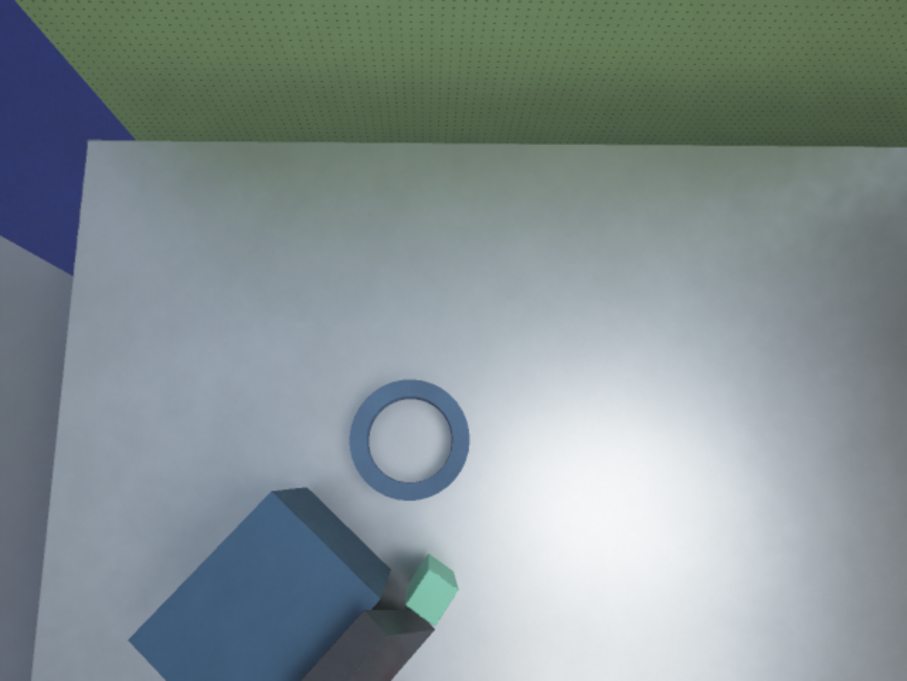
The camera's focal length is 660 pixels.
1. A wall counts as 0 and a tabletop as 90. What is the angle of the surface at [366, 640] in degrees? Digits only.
74
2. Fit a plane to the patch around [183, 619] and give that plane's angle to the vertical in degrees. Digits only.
90
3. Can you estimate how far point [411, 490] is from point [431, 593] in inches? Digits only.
4.1
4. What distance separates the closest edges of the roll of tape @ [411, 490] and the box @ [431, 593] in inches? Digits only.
1.9
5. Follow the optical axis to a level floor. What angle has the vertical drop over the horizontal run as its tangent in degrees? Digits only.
78
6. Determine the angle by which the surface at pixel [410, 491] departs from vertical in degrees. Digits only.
90
